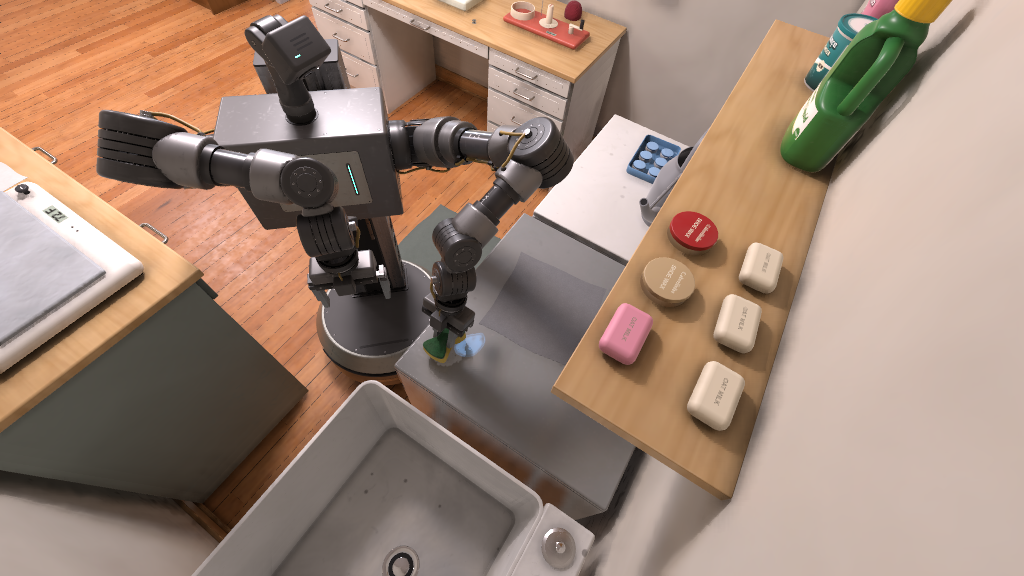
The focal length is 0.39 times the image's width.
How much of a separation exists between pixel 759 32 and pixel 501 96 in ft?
3.861

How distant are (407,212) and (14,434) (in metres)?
1.706

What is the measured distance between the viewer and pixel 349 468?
3.667ft

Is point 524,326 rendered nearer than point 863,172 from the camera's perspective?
No

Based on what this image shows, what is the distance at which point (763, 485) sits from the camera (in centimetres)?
44.2

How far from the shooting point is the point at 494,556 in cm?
107.3

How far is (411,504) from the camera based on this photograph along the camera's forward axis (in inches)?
44.15

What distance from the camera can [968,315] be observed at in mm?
311

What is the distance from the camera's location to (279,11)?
10.960 feet

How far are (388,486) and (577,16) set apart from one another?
219.6cm

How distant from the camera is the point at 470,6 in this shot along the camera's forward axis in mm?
2061

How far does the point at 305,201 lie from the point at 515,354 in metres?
0.597

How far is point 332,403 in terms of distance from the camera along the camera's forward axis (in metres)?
1.781

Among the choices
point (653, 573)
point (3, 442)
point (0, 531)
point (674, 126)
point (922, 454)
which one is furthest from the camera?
point (674, 126)

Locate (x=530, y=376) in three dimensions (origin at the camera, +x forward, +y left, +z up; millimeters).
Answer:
(1018, -45, -213)

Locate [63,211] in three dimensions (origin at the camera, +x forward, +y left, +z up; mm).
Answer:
(1052, 1118, 191)

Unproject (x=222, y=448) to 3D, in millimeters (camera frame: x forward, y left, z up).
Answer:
(1496, 1026, -569)

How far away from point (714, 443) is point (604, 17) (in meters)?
2.254

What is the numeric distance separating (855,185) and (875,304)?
334mm

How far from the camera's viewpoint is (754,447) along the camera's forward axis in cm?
50.5

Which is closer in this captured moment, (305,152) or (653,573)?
(653,573)

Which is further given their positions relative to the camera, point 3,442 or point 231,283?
point 231,283

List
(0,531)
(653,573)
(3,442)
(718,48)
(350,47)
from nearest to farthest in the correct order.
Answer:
(653,573), (0,531), (3,442), (718,48), (350,47)
